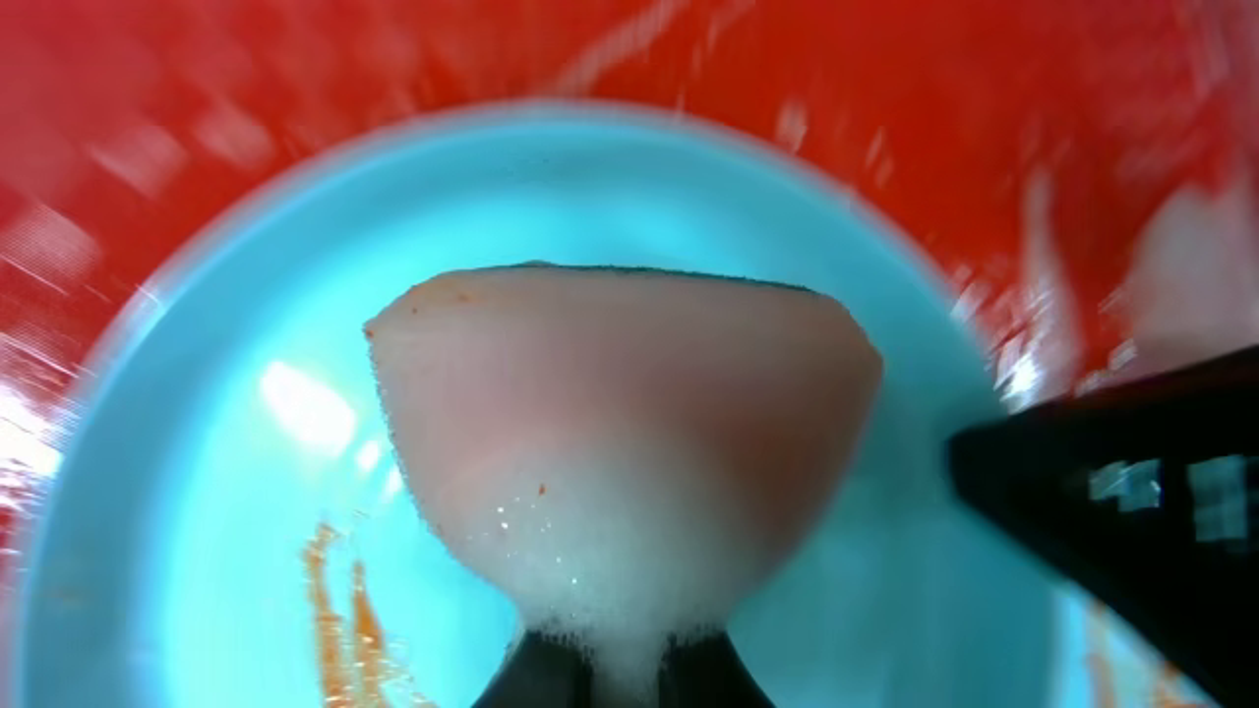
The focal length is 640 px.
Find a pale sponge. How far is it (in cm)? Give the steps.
Location: (626, 406)
Edges: (483, 272), (782, 559)
Apparent size = sqrt((782 - 483)^2 + (559 - 272)^2) = 414 px
Actual size: about 5.4 cm
Distance = focal length * actual size / apparent size = 640 * 5.4 / 414 = 8.3 cm
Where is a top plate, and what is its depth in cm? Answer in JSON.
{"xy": [229, 453], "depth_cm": 12.4}
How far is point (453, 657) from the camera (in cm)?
13.0
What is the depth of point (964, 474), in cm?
12.9
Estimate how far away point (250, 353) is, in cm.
12.4
